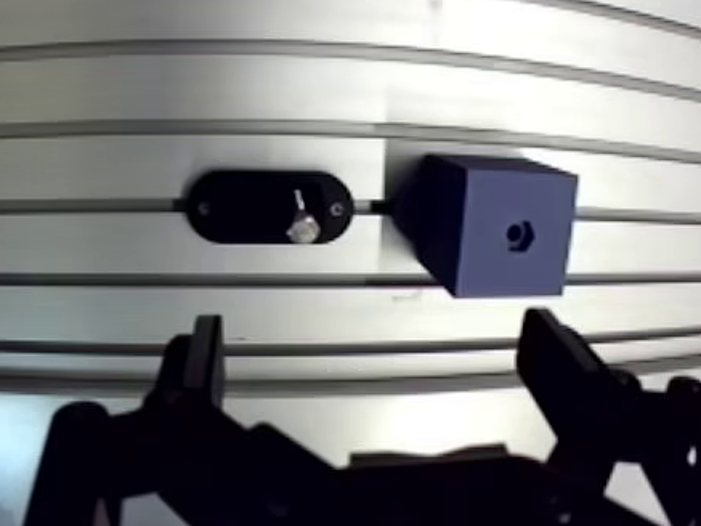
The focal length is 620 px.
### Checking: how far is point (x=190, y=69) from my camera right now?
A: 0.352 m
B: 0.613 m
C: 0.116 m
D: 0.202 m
A

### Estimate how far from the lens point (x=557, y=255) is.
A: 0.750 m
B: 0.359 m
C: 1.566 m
B

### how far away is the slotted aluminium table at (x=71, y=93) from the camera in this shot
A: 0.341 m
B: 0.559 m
A

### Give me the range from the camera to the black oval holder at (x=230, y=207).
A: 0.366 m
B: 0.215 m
A

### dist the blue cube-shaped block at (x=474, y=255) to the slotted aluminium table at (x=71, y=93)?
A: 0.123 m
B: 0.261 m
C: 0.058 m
B

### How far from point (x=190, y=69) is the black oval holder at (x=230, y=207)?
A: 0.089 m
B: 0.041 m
A

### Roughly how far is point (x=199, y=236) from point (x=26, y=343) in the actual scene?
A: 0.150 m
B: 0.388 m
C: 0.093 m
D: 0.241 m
A

